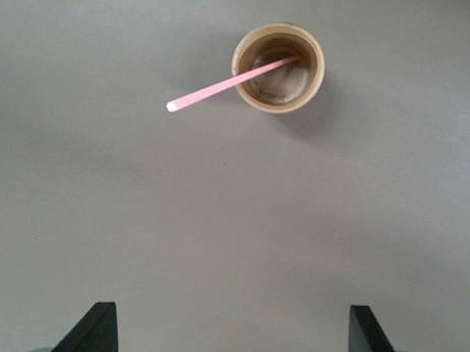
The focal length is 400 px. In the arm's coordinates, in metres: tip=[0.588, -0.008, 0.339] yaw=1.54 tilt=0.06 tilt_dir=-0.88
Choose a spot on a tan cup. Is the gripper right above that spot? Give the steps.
Tan cup: pixel (279, 91)
Going straight down, the gripper lands at: (262, 176)
Error right in the image ≈ 0.021 m
Error up in the image ≈ 0.104 m
Image right, in the arm's axes = (cos(yaw), sin(yaw)) = (cos(1.54), sin(1.54)) = (0.031, 1.000)
Image up, in the arm's axes = (-sin(yaw), cos(yaw)) = (-1.000, 0.031)
Move = error right * image right + error up * image up = 0.021 * (0.031, 1.000) + 0.104 * (-1.000, 0.031) = (-0.103, 0.024) m
Target = tip + move = (0.588, -0.008) + (-0.103, 0.024) = (0.485, 0.016) m
Length of the move = sqrt((-0.103)^2 + 0.024^2) = 0.106 m
Lined up (within 0.02 m)? 0.106 >= 0.02, so no
